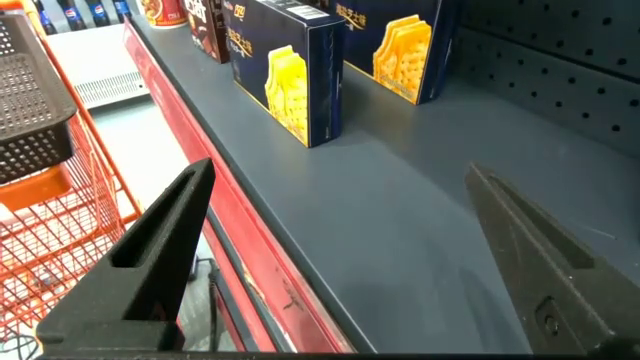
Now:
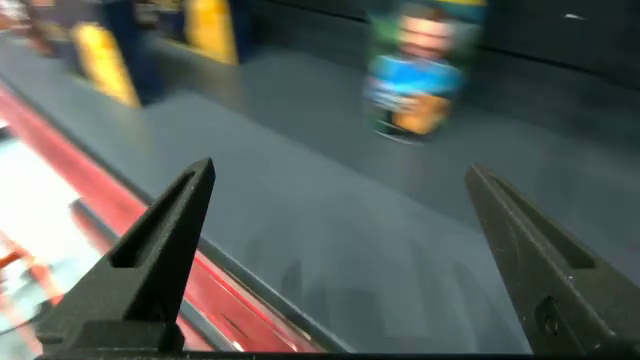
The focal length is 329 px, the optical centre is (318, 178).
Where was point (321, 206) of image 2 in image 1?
hidden
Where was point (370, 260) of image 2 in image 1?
out of view
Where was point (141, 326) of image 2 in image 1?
on the gripper
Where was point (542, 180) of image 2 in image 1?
out of view
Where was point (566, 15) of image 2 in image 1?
out of view
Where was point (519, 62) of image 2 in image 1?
out of view
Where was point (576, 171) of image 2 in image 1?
out of view
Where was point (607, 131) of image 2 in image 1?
out of view
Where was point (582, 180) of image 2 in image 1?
out of view
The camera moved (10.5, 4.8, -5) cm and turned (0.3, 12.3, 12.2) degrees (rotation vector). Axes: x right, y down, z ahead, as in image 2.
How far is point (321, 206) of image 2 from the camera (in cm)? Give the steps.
Match in image 1: hidden, so can't triangulate
Estimated depth ≈ 25.9 cm
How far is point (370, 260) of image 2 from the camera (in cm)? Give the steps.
Match in image 1: out of view, so can't triangulate
Estimated depth ≈ 22.5 cm
